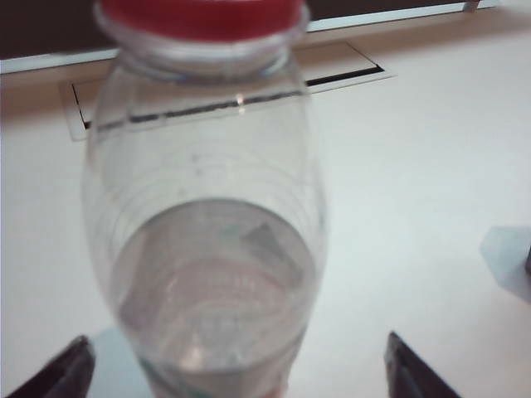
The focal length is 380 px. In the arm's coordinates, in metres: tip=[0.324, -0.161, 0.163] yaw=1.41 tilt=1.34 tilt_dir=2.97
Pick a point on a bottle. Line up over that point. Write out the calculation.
Bottle: pixel (207, 232)
Going straight down, the gripper lands: below the picture
Error right in the picture ≈ -0.040 m
Error up in the picture ≈ 0.158 m
Picture right, in the arm's axes = (cos(yaw), sin(yaw)) = (cos(1.41), sin(1.41)) = (0.160, 0.987)
Picture up, in the arm's axes = (-sin(yaw), cos(yaw)) = (-0.987, 0.160)
Move = error right × picture right + error up × picture up = -0.040 × (0.160, 0.987) + 0.158 × (-0.987, 0.160) = (-0.162, -0.014) m
Target = tip + move = (0.324, -0.161) + (-0.162, -0.014) = (0.162, -0.175) m
Distance to move = √((-0.162)² + (-0.014)²) = 0.163 m
Lined up before the move (within 0.02 m)? 0.163 ≥ 0.02, so no
